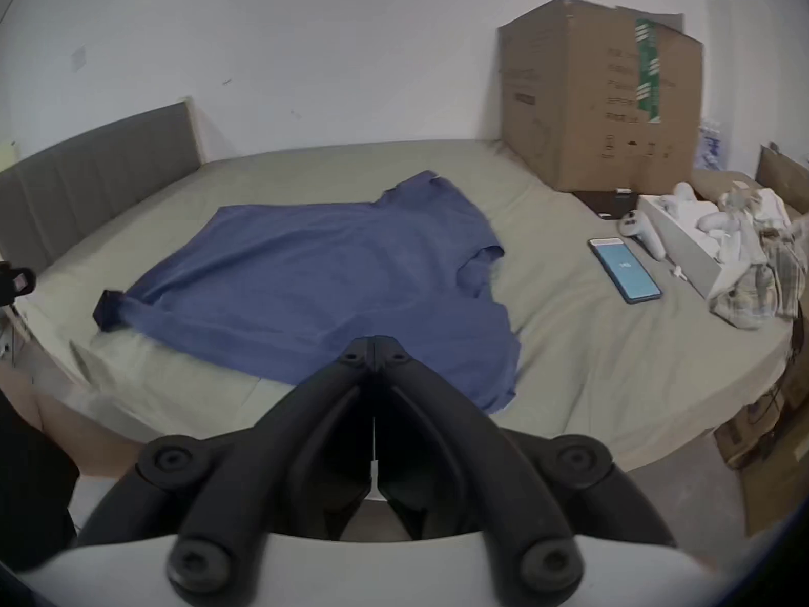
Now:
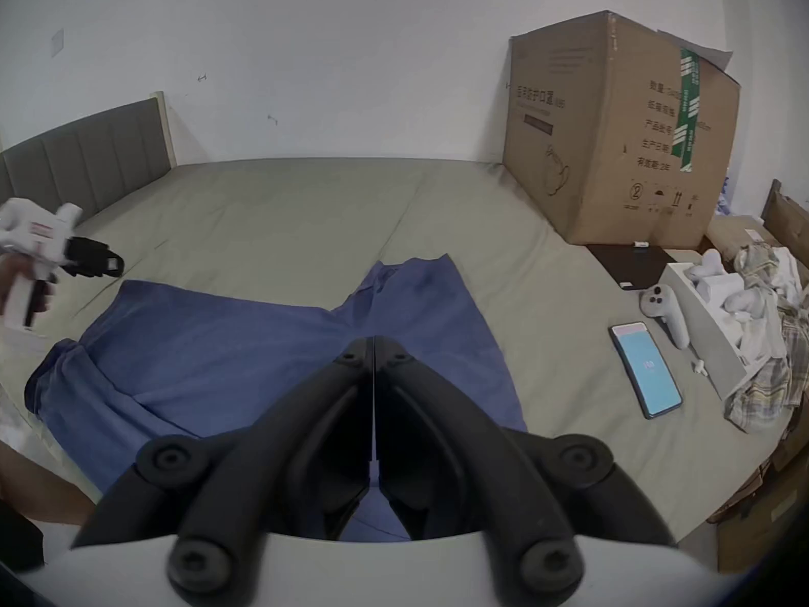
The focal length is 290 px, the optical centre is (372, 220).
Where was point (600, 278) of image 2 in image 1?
[581, 212]
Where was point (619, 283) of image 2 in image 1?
[598, 214]
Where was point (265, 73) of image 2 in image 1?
[284, 74]
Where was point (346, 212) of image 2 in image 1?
[366, 179]
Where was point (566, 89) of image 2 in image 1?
[541, 65]
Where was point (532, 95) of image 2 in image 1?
[517, 74]
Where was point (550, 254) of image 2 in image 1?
[537, 197]
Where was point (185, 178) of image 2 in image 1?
[218, 169]
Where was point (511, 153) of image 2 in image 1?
[507, 128]
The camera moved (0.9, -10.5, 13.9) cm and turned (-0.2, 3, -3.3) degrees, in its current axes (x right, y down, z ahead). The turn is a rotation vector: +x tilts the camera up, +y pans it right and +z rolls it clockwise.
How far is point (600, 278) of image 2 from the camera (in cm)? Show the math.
Same point in image 1: (581, 212)
Lens distortion: too large to triangulate
Depth by eye ≈ 44.2 cm
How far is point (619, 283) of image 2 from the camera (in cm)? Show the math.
Same point in image 1: (598, 214)
Lens distortion: too large to triangulate
Depth by eye ≈ 41.9 cm
